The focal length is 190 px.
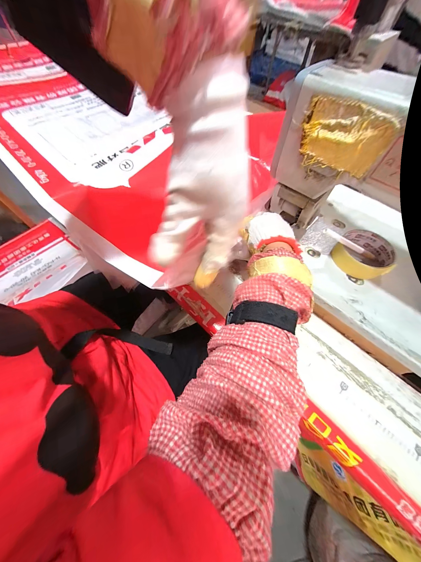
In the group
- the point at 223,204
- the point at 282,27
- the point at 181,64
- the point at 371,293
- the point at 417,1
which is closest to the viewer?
the point at 181,64

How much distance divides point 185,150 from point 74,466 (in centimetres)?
24.8

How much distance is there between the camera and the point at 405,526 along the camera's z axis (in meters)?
0.22

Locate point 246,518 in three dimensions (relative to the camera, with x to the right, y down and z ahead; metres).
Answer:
(0.020, 0.133, 0.108)

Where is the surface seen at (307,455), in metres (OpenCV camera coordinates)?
(0.275, 0.496, 0.548)

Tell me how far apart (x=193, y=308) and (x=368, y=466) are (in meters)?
0.30

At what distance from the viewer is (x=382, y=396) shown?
0.27 m

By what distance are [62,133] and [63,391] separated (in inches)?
24.29

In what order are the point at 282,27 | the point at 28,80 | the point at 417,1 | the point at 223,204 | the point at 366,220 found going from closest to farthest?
the point at 223,204
the point at 366,220
the point at 28,80
the point at 417,1
the point at 282,27

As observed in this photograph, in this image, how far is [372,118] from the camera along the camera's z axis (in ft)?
0.59

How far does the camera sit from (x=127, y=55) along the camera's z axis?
99mm

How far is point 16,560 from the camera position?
0.324 feet

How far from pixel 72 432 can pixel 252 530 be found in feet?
0.51

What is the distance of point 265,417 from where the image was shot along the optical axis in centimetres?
13.8

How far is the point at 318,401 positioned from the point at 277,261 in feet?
0.68

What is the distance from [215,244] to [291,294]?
93 mm

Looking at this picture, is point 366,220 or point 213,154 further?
point 366,220

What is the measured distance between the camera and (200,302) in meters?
0.34

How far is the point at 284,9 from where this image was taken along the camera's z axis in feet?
4.54

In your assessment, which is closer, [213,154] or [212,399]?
[213,154]

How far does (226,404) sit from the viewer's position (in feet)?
0.48

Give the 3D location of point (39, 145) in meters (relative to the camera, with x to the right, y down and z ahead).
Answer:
(-0.412, -0.326, 0.463)

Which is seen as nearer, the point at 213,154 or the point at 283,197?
the point at 213,154
